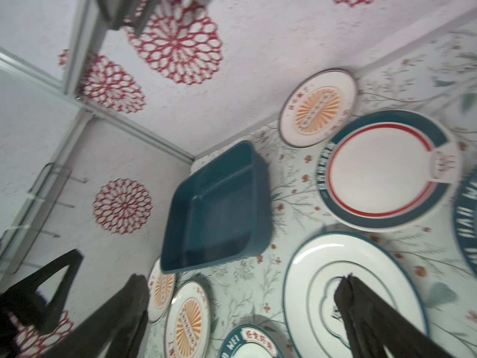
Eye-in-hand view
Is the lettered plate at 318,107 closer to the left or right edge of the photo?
Right
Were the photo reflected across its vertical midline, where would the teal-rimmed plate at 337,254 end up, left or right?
Left
